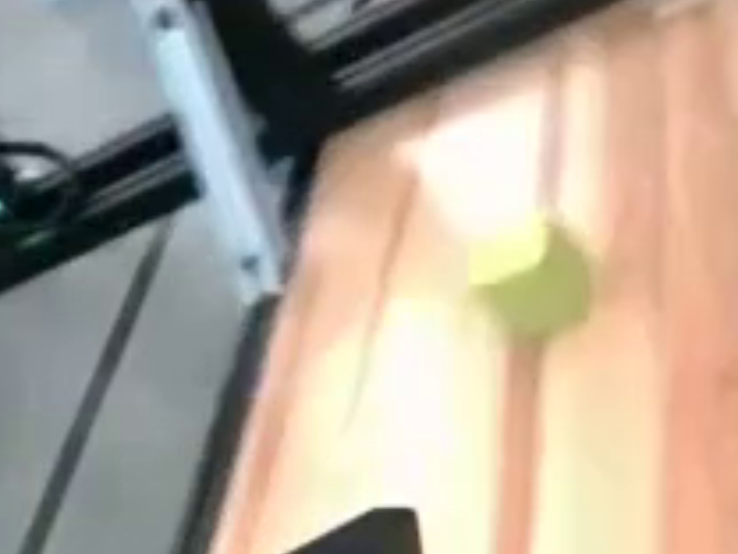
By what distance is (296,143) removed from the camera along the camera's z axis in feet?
2.042

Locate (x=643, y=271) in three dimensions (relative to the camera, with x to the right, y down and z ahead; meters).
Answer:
(0.096, -0.003, 0.397)

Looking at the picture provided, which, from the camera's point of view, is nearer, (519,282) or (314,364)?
(519,282)

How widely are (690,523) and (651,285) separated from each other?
0.103m

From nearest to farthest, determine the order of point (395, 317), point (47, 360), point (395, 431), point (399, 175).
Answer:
point (395, 431), point (395, 317), point (399, 175), point (47, 360)

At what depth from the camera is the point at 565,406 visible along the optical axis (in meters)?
0.377

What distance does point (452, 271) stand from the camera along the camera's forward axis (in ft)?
1.549

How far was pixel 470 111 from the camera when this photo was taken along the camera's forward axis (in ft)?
1.811

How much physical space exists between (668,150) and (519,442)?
133mm

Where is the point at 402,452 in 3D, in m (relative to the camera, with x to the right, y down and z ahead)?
(0.013, 0.062, 0.416)

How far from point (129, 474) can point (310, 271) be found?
160.1 centimetres

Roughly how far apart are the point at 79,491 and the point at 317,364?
1.742 m

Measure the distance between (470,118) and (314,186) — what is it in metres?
0.093

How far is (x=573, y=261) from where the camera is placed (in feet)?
1.314

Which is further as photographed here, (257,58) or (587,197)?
(257,58)

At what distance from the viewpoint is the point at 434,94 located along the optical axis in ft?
1.921

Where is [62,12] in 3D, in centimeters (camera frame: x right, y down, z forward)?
(-90.2, -80.8, 399.1)

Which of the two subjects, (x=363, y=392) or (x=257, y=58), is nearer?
(x=363, y=392)

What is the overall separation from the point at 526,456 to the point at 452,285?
107mm

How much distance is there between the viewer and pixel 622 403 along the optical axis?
1.187 ft

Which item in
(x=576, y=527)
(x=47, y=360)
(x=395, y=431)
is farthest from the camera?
(x=47, y=360)

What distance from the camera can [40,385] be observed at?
2496mm

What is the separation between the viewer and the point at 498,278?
15.60 inches
